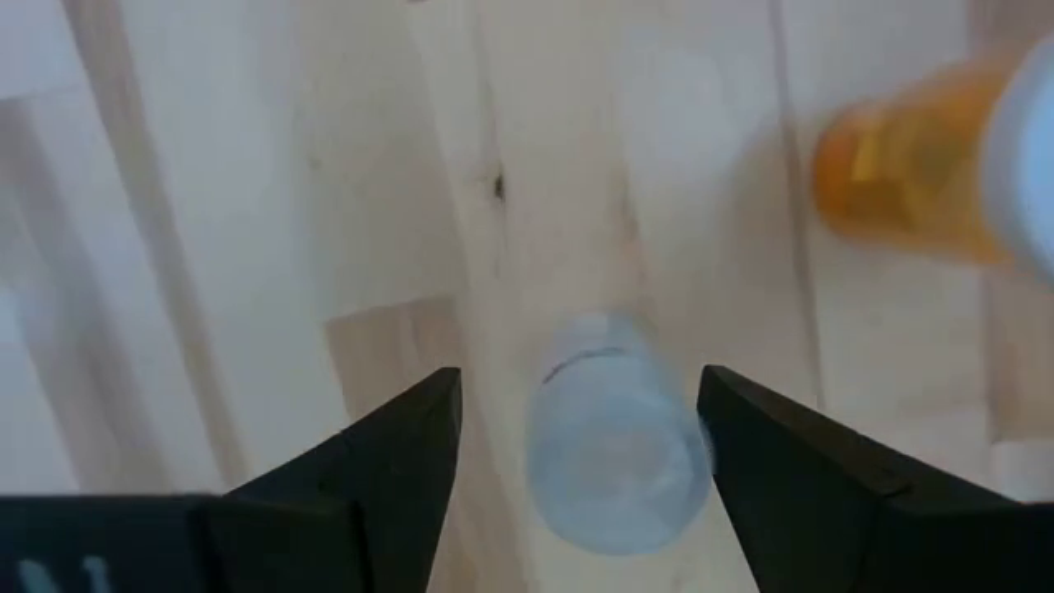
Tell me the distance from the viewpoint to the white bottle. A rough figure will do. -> about 0.09 m
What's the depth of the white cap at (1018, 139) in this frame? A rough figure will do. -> about 0.07 m
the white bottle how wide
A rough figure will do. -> about 0.03 m
